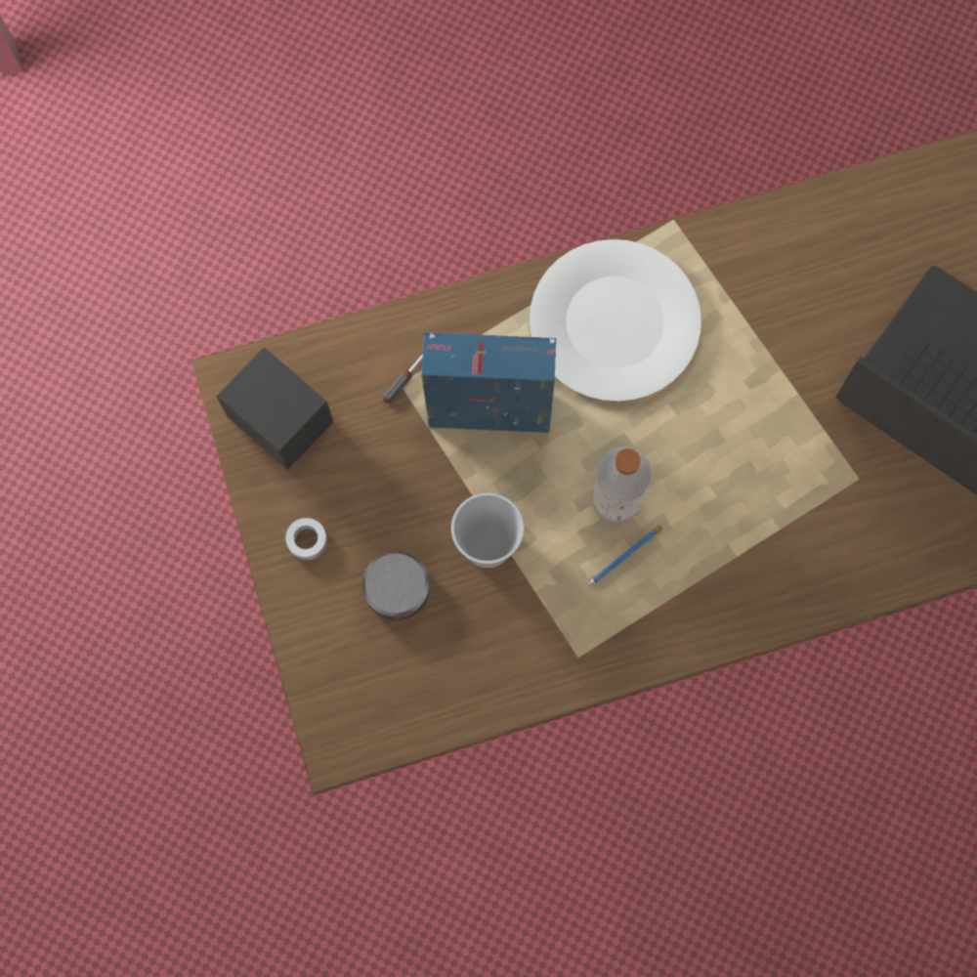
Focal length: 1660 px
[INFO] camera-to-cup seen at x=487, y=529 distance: 216 centimeters
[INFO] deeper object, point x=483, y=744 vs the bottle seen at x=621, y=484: point x=483, y=744
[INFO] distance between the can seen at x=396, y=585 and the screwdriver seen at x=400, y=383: 28 centimeters
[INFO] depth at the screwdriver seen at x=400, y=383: 220 centimeters
